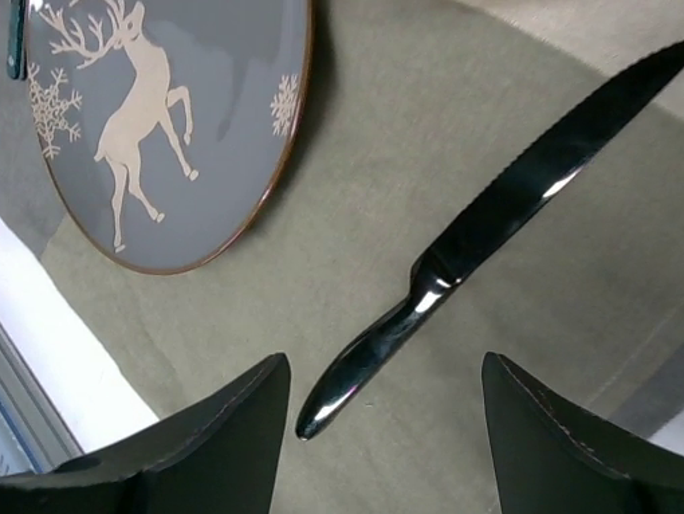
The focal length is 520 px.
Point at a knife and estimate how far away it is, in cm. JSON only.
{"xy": [553, 160], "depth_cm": 17.3}
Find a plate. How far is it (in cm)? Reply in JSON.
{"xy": [168, 82], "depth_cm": 26.9}
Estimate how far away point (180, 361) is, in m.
0.29
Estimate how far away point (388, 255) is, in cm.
21.2
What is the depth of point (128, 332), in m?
0.31
